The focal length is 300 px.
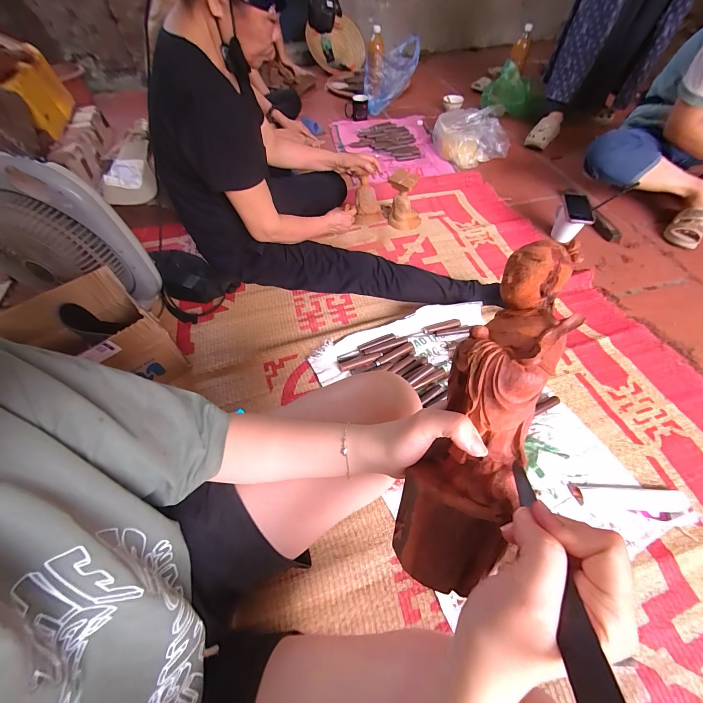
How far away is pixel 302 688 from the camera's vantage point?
0.270 m

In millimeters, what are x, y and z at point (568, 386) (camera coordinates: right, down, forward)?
(528, 85, 737)

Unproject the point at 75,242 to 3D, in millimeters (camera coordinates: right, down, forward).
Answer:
(-593, -235, 652)

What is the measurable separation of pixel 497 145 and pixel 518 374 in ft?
5.039

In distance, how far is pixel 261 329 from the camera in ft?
2.802

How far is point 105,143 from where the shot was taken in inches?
53.38

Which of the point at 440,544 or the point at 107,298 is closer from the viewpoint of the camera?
the point at 440,544

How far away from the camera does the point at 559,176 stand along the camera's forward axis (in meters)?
1.266

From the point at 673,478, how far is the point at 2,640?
0.948 meters

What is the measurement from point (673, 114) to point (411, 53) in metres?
1.136

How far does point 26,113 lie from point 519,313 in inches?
67.14

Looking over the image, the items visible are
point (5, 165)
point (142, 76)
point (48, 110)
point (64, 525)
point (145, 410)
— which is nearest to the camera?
point (64, 525)

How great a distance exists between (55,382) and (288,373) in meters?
0.575

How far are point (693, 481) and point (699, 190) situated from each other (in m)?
1.023

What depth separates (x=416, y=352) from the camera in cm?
80.1

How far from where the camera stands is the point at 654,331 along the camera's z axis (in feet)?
2.710

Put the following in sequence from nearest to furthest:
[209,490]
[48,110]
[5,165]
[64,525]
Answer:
[64,525], [209,490], [5,165], [48,110]

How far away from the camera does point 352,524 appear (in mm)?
583

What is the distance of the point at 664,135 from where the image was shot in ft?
3.351

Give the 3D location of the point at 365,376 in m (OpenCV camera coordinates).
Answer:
(0.019, 0.032, 0.388)

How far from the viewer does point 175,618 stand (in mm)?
257

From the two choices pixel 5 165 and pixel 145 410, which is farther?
pixel 5 165

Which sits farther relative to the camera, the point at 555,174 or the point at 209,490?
the point at 555,174
